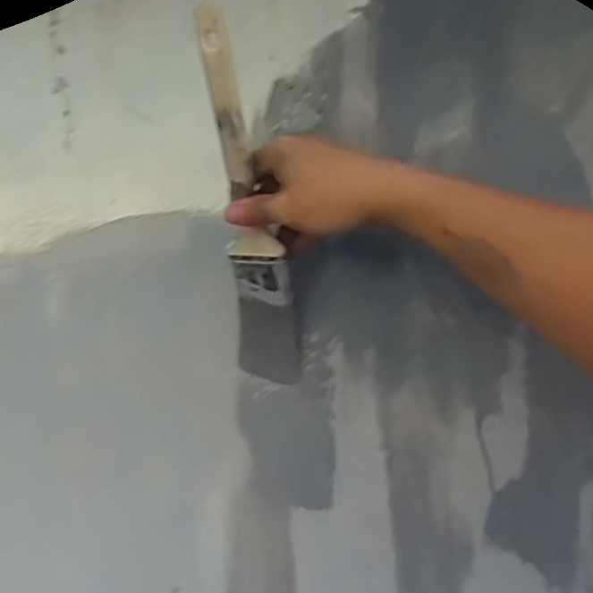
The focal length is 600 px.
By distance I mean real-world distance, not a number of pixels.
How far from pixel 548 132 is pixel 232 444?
1.174 feet

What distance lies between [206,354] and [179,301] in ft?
0.188

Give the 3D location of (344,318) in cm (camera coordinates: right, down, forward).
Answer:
(3.9, 1.8, 48.4)

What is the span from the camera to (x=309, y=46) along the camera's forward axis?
0.525 metres

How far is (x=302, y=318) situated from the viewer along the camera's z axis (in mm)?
495

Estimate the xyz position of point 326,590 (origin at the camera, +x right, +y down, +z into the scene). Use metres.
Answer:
(0.024, 0.231, 0.470)

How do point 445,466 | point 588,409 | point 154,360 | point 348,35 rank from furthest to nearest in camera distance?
point 154,360 > point 348,35 > point 445,466 > point 588,409

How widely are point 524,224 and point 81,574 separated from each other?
19.42 inches

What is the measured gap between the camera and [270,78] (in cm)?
53.6

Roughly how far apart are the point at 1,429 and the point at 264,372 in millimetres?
297

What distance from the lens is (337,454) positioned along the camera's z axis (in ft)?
1.572

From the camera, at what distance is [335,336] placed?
0.487m

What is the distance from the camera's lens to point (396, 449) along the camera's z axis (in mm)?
462

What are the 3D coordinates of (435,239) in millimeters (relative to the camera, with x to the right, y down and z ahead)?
(85, -35, 370)

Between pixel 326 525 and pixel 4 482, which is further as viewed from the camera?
pixel 4 482

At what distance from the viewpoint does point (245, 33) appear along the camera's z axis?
55.0 centimetres

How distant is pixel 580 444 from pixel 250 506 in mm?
260

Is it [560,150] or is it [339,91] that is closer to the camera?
[560,150]

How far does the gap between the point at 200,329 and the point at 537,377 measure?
0.285 metres

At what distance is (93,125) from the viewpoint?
0.607 meters

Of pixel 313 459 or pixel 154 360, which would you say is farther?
pixel 154 360

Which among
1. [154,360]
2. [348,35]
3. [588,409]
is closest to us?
[588,409]

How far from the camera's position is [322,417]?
488mm
